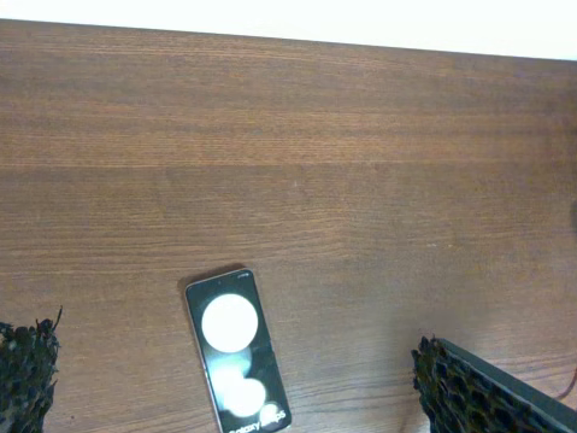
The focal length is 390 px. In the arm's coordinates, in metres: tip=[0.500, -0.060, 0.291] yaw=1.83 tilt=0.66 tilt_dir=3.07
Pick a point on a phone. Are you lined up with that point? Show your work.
Phone: at (247, 391)
Where the gripper would land if it went straight down: (168, 298)
Gap right in the image ≈ 0.081 m
Gap up in the image ≈ -0.090 m
Image right, in the arm's axes = (cos(yaw), sin(yaw)) = (cos(1.83), sin(1.83)) = (-0.256, 0.967)
Image up, in the arm's axes = (-sin(yaw), cos(yaw)) = (-0.967, -0.256)
Move = gap right · image right + gap up · image up = 0.081 · (-0.256, 0.967) + (-0.090) · (-0.967, -0.256) = (0.066, 0.101) m
Target = tip + move = (0.500, -0.060) + (0.066, 0.101) = (0.566, 0.041) m
Length of the move = √(0.066² + 0.101²) = 0.121 m
Lined up (within 0.02 m)? 0.121 ≥ 0.02, so no
